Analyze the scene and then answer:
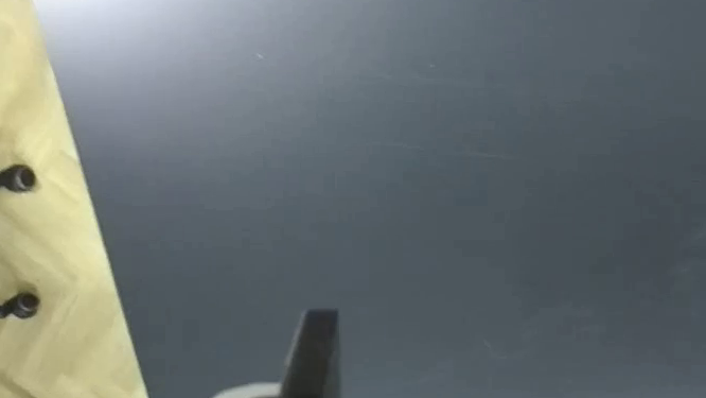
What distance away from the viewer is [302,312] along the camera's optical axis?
0.751 meters

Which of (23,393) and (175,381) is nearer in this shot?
(175,381)

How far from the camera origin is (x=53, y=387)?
2192mm

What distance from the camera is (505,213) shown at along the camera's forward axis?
0.631 metres

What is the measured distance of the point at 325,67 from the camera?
24.66 inches

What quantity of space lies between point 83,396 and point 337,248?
1712 mm

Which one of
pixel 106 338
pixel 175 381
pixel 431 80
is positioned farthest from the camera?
pixel 106 338

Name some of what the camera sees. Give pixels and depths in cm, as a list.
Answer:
- table (466, 110): 60.2 cm

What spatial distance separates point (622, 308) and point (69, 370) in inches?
72.28

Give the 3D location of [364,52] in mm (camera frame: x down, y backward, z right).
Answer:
(-112, -610, 9)

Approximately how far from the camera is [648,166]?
22.56 inches

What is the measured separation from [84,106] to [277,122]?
187mm

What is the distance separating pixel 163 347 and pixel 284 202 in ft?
0.825

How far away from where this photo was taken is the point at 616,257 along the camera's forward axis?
24.23 inches

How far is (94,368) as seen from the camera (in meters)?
2.098

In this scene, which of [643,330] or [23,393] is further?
[23,393]

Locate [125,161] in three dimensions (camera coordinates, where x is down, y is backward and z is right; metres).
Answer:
(-0.033, -0.735, -0.208)

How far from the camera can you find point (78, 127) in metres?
0.736
